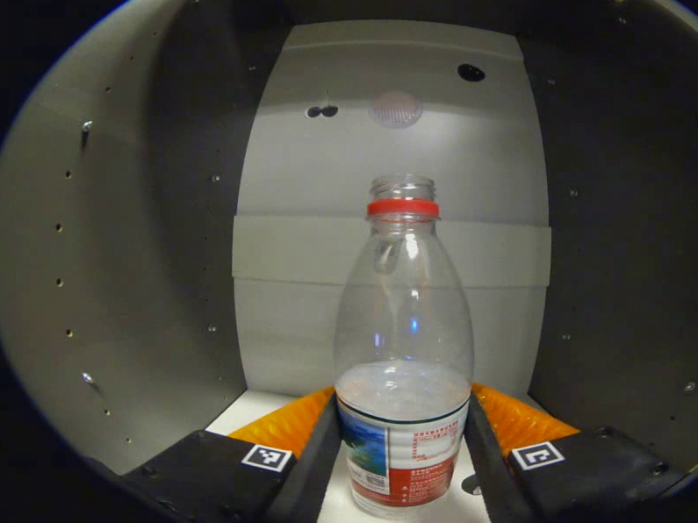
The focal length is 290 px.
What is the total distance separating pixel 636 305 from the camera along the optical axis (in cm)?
11.9

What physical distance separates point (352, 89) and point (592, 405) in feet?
1.549

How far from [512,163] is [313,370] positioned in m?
0.368

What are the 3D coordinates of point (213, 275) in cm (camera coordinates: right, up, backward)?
(-14.7, -1.7, -27.9)

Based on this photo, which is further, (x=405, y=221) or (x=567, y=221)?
(x=567, y=221)

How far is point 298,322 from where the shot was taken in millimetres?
308

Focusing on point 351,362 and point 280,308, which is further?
point 280,308

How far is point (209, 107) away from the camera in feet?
0.719

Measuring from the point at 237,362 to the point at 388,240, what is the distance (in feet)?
0.996

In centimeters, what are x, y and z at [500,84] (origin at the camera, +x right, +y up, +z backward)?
(19.1, 27.5, -26.7)

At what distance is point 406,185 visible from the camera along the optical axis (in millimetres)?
114

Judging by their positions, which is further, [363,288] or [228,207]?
[228,207]

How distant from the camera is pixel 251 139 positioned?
0.314 metres

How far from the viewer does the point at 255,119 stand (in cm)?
31.4

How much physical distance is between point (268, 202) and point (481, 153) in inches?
10.09

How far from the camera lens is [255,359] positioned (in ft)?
1.058

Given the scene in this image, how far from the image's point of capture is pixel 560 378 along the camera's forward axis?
0.207m

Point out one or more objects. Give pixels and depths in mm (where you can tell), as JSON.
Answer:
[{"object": "cabinet", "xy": [130, 284]}, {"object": "bottle", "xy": [403, 354], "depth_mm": 101}]
